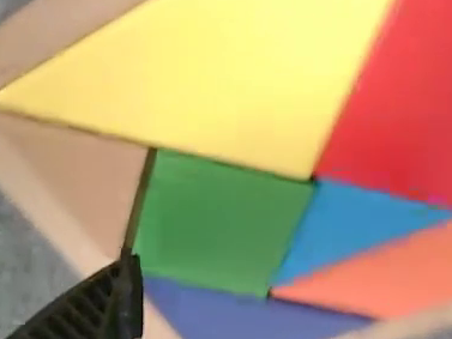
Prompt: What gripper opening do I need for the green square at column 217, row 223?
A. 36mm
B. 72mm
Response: A

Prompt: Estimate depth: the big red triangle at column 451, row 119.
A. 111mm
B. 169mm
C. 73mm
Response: A

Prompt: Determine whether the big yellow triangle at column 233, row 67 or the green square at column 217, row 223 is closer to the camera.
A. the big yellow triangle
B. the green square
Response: A

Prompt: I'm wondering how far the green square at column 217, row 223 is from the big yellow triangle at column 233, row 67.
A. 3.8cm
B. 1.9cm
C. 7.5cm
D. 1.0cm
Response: A

